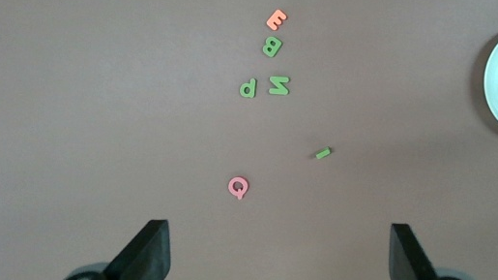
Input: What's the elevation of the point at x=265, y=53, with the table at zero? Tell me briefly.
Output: It's 0.0 centimetres up.
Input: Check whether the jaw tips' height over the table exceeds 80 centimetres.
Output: no
